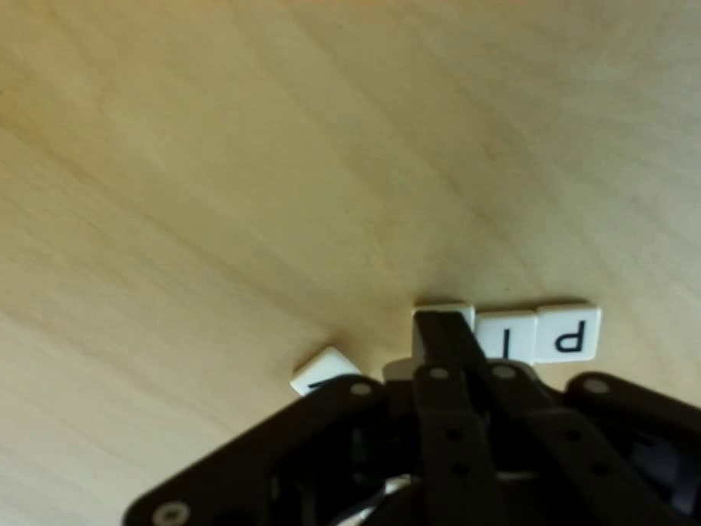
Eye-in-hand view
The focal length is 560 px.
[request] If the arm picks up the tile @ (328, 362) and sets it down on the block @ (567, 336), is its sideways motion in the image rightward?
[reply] yes
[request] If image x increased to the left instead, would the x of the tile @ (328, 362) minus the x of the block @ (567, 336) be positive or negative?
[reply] positive
